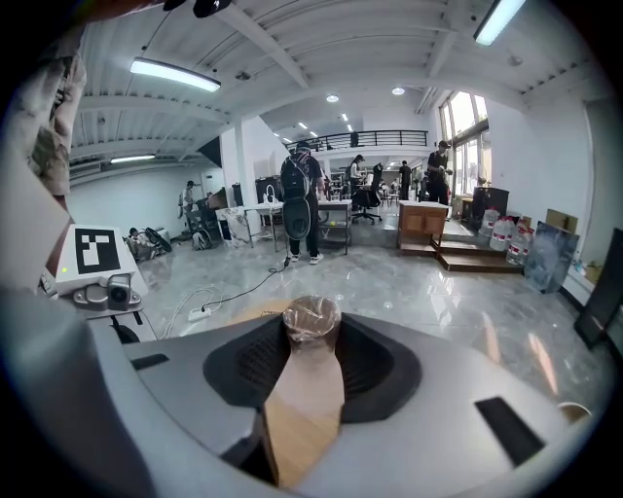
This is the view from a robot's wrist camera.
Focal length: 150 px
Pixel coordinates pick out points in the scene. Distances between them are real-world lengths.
Between the spot at pixel (319, 271) and the spot at pixel (342, 281), how far is it? Round it.
1 foot.
Of the spot at pixel (233, 148) and the spot at pixel (214, 274), which one is farther from the camera?
The spot at pixel (233, 148).
What's the depth of the spot at pixel (342, 281) in this frame? Round it.
5 feet.
